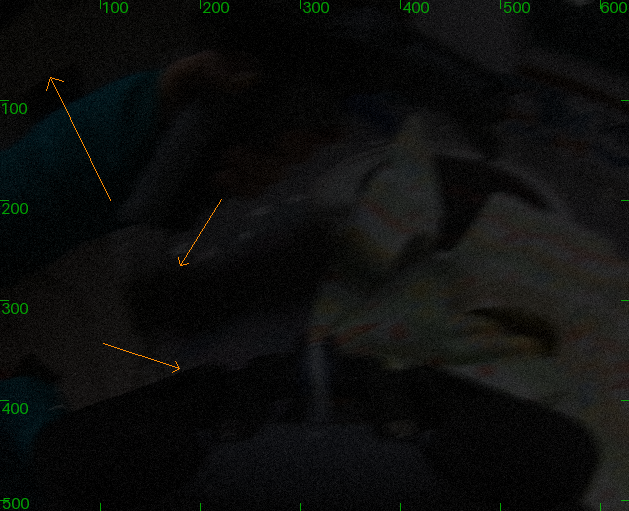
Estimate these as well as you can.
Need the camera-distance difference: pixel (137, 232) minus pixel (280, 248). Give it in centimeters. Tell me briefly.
Something like 7.9 centimeters.
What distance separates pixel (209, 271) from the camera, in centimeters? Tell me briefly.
25.1 centimeters.
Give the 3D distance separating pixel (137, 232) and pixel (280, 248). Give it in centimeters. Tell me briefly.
roughly 22.4 centimeters
